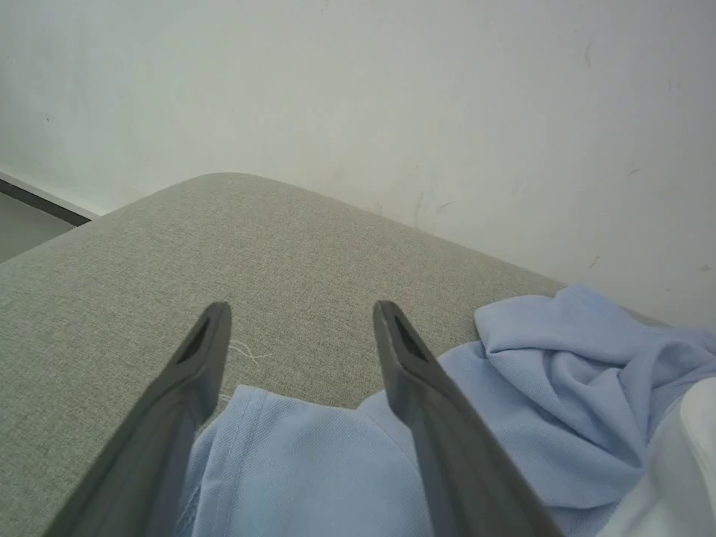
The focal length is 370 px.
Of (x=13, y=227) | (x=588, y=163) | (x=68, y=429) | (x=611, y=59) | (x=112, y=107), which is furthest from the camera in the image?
(x=13, y=227)

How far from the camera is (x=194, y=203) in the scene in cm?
39.1

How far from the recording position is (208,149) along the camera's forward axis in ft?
2.19

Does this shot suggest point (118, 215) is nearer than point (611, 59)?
Yes

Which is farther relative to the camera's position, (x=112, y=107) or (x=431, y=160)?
(x=112, y=107)

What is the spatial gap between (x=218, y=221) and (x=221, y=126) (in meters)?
0.36

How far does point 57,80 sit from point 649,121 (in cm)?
103.1

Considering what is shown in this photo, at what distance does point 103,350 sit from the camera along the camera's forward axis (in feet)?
0.69

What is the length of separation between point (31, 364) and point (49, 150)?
886 mm

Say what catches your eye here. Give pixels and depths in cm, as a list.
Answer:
- pale wall (436, 112): 52.9 cm

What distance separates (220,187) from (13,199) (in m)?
0.96

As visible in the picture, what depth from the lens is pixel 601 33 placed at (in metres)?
0.44

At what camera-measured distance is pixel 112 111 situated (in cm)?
68.6

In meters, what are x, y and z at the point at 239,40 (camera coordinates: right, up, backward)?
(-0.185, 0.360, -0.549)

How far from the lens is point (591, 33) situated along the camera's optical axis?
441mm

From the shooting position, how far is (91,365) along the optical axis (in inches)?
7.88

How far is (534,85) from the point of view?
1.583 ft

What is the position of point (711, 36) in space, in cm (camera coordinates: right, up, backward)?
(38.7, 25.4, -41.2)
